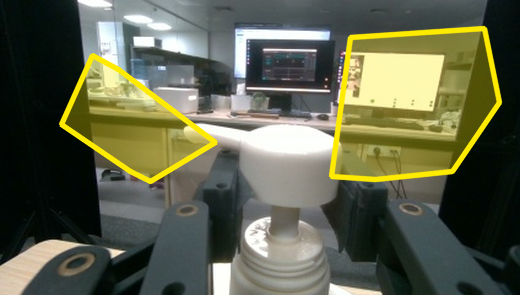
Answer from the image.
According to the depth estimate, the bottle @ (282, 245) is 9 cm from the camera.
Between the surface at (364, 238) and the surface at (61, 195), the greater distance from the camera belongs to the surface at (61, 195).
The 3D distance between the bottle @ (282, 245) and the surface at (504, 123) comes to 127 cm.
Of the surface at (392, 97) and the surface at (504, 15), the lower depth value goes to the surface at (504, 15).
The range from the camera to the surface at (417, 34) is 366 cm.
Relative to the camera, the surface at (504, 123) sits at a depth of 98 cm.
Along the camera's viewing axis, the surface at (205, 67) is 456 cm out.
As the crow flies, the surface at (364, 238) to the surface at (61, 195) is 160 cm.
